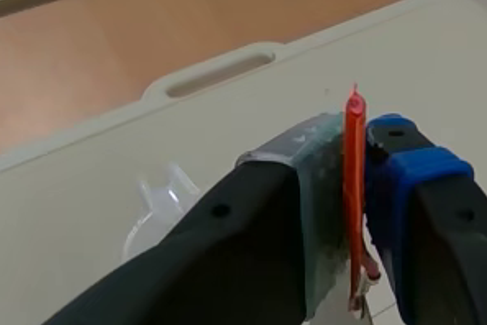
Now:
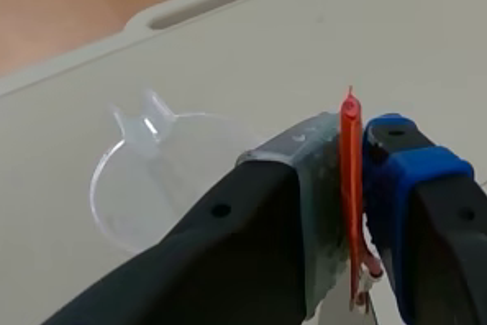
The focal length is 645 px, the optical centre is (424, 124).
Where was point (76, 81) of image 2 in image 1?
[99, 147]
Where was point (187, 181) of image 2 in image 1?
hidden
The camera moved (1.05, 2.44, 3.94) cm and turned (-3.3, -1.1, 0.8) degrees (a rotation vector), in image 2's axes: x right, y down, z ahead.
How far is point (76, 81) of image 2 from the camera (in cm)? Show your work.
In image 1: (99, 147)
Lens distortion: small
With the camera's turn undone = (99, 147) rotated by (3.3, 1.1, -0.8) degrees = (115, 114)
Parallax in x = 115 - 76 = 39 px
Pixels from centre = 115 - 424 = -309 px
Depth = (focal length * move right - pixels from centre * move ahead) / parallax = (645 * 1.05 - (-309) * 3.94) / 39 = (677.25 - (-1217.46)) / 39 = 1894.71 / 39 = 48.6 cm
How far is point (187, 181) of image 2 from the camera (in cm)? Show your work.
In image 1: hidden, so can't triangulate
Estimated depth ~ 39.6 cm
